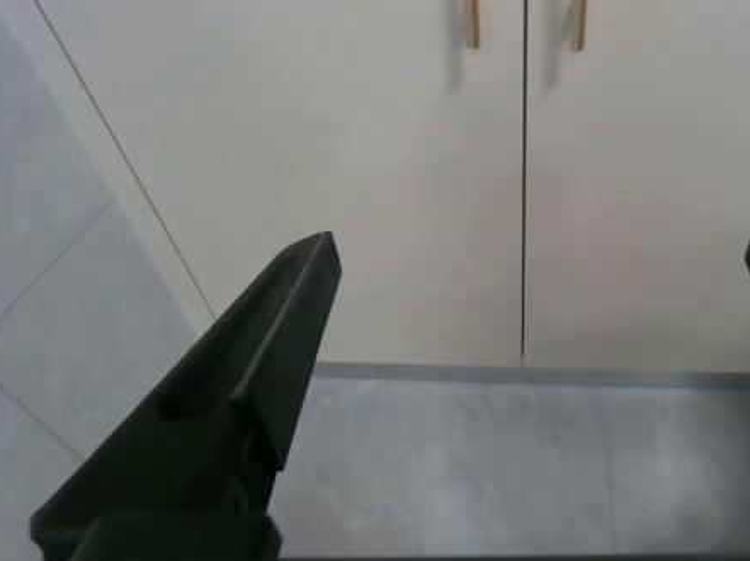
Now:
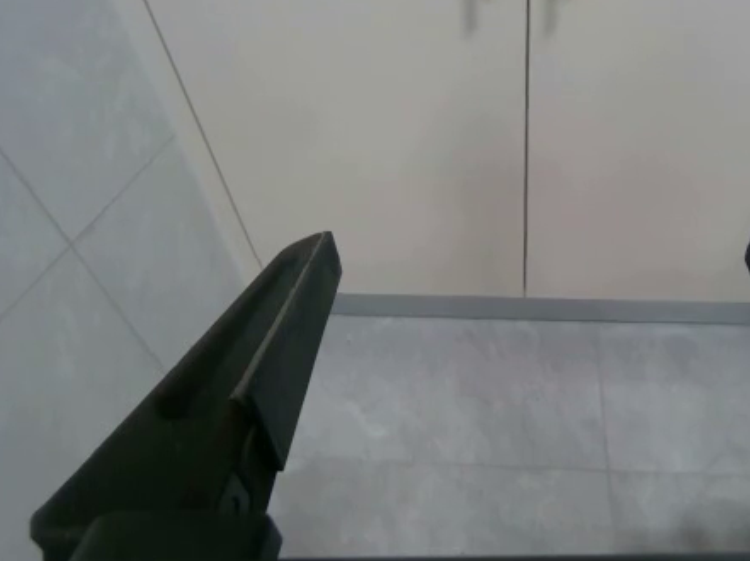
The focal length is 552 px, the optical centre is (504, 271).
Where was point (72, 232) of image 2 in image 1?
out of view
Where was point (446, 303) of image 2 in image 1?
[435, 366]
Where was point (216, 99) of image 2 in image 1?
[159, 160]
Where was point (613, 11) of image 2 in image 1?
[629, 65]
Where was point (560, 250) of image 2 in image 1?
[563, 321]
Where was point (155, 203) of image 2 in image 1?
[87, 281]
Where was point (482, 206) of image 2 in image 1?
[473, 276]
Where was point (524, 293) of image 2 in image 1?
[522, 362]
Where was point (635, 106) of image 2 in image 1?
[653, 171]
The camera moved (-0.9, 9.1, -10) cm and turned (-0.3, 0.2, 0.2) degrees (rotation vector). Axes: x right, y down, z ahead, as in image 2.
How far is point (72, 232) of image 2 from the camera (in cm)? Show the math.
In image 1: out of view, so can't triangulate
Estimated depth ≈ 53.0 cm
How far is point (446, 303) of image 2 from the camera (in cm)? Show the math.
In image 1: (435, 366)
Lens distortion: small
With the camera's turn undone = (435, 366) rotated by (0.3, -0.2, -0.2) degrees = (433, 363)
Disparity in y = 363 - 303 = 60 px
Pixels from centre = 363 - 271 = 92 px
Depth = (focal length · move down - pixels from centre · move ahead) / disparity = (552 · 9.1 - 92 · (-10)) / 60 = (5023.2 - (-920)) / 60 = 5943.2 / 60 = 99.1 cm
